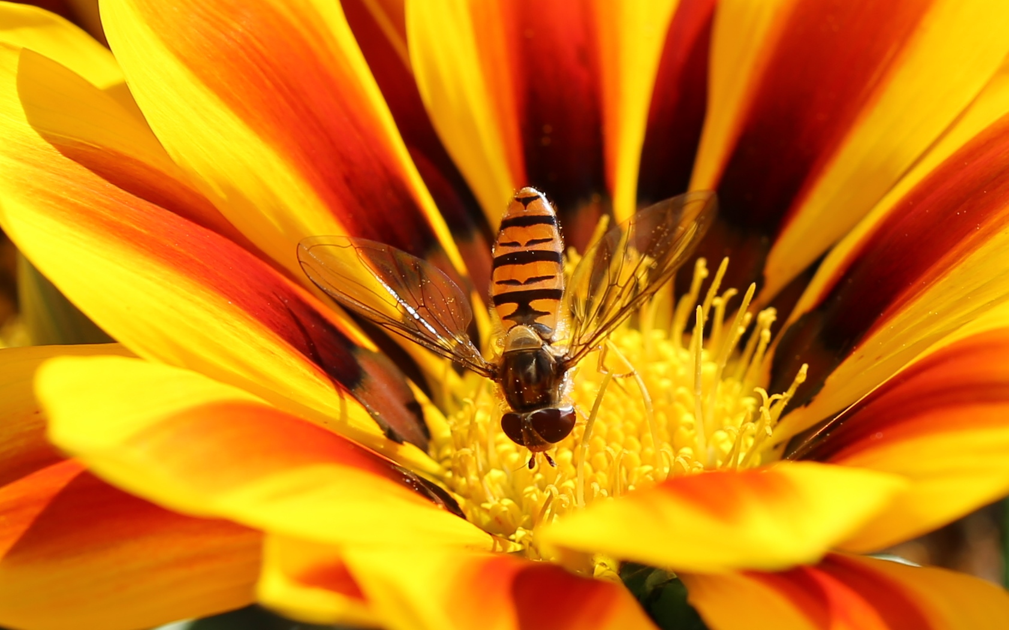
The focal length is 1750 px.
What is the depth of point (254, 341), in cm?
5.8
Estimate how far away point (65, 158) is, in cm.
5.8
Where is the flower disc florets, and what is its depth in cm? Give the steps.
Pixel: (626, 417)
Opposite edges: (459, 502), (768, 341)
Size in the image = √((768 - 459)² + (502 - 341)²) = 348 px
True size ≈ 1.3 cm
Distance = focal length · true size / size in the image = 1750 · 1.3 / 348 = 6.5 cm
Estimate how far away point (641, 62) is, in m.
0.070
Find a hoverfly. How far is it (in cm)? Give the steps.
Pixel: (518, 299)
Opposite edges: (319, 287), (670, 278)
Size in the image = √((670 - 319)² + (287 - 278)²) = 351 px
True size ≈ 1.3 cm
Distance = focal length · true size / size in the image = 1750 · 1.3 / 351 = 6.5 cm
